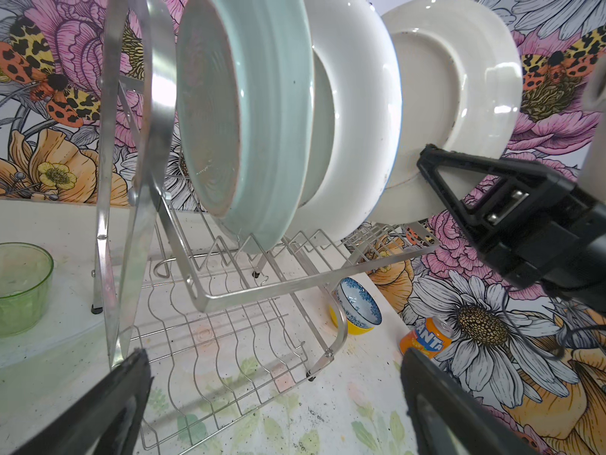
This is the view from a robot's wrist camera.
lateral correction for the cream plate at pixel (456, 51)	Right.
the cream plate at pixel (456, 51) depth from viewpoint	8 inches.
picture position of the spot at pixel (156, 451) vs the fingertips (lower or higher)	Lower.
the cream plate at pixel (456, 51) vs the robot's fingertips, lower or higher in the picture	Higher.
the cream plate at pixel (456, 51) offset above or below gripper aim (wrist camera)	Up 4 inches.
